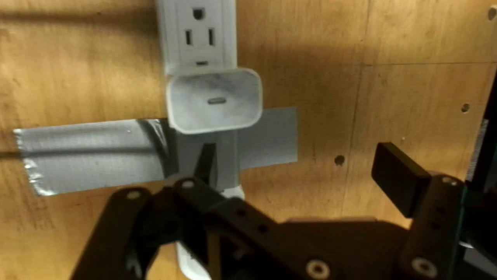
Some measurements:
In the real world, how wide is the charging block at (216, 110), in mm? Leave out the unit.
29
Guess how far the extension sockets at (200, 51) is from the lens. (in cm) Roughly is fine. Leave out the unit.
16
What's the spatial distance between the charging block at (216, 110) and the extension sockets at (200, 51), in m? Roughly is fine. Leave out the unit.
0.05
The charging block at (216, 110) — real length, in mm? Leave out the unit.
46
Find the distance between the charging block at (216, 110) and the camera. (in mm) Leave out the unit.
138
